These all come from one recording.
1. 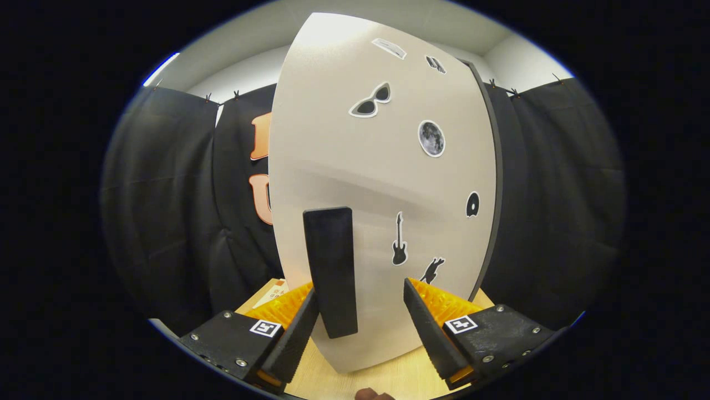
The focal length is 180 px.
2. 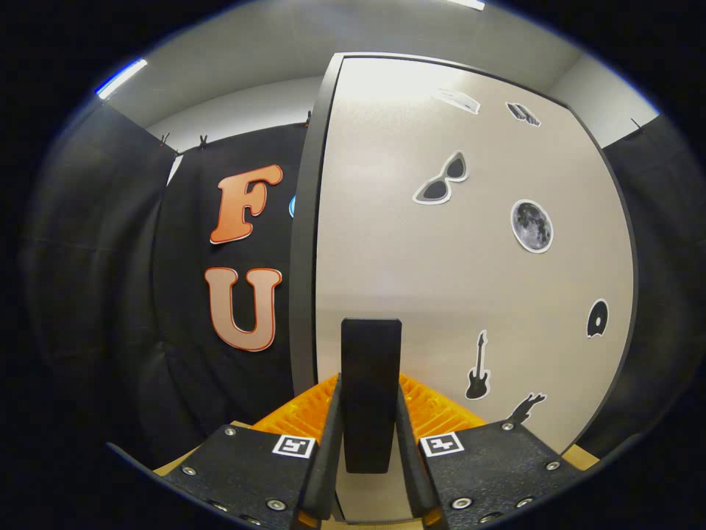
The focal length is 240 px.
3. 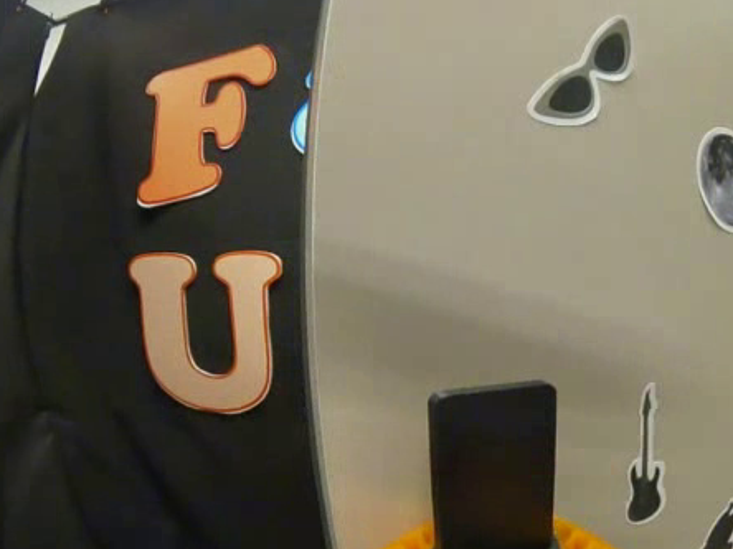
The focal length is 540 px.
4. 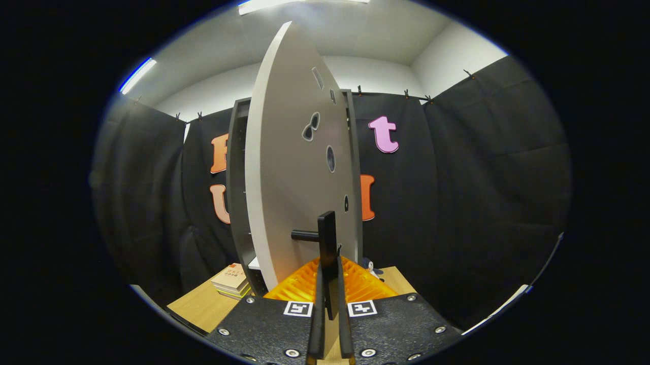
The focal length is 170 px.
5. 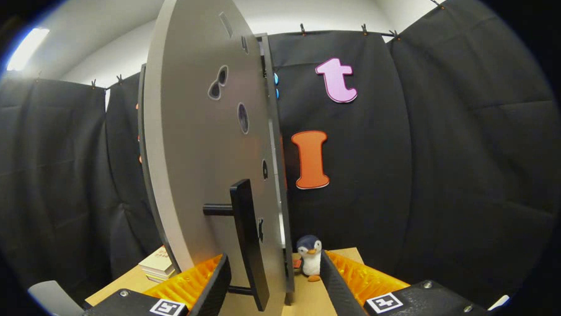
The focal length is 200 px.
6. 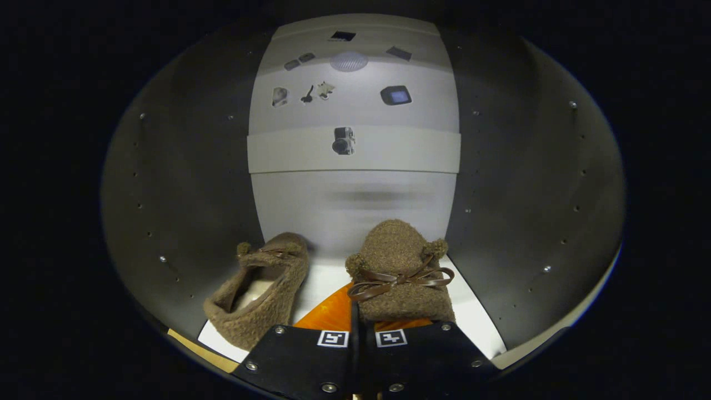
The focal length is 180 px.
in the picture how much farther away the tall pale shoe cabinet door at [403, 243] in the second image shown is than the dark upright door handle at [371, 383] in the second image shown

4.1 cm behind.

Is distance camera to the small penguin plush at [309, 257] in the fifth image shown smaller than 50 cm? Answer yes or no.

No.

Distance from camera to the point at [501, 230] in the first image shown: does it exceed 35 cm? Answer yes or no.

Yes.

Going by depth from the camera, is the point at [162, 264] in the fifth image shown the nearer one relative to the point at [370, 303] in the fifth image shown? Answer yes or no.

No.

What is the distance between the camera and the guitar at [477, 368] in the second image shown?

Depth: 13.1 cm.

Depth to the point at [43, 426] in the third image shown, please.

Its depth is about 81.9 cm.

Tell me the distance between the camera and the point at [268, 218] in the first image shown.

Depth: 75.9 cm.

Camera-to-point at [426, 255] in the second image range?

Around 14.2 cm.

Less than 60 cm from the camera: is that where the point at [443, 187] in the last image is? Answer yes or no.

Yes.

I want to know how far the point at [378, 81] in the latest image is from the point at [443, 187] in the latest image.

I get 21.4 cm.

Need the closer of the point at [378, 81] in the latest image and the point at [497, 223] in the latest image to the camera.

The point at [497, 223] in the latest image is nearer.

